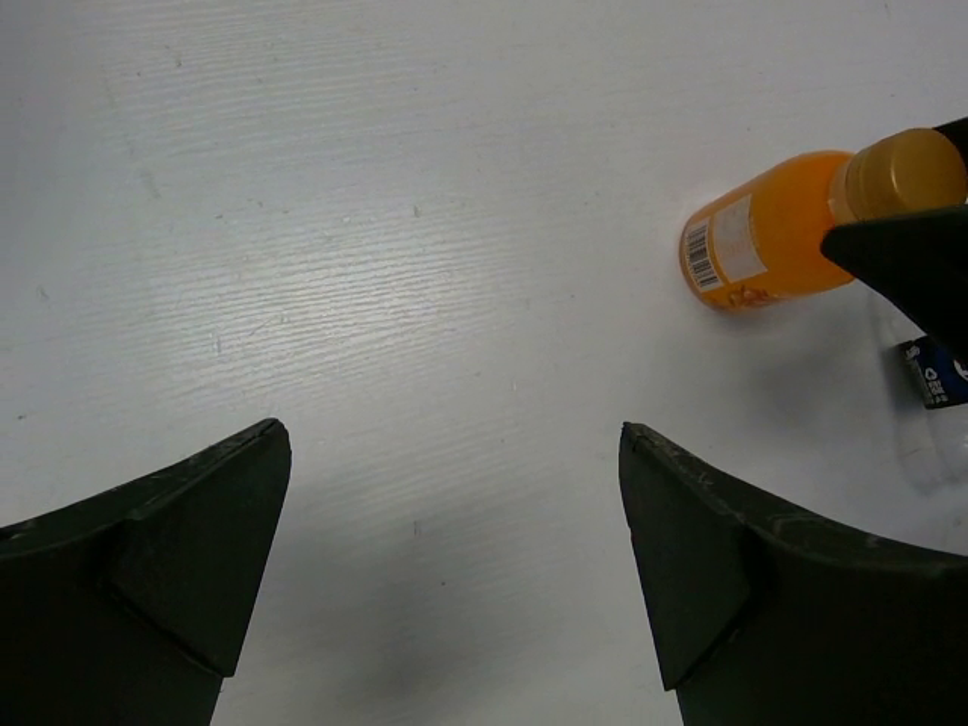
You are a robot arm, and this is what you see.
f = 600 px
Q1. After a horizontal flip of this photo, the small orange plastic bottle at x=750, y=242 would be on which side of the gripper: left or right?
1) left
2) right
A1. 1

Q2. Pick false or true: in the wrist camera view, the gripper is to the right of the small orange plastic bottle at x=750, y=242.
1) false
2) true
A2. 1

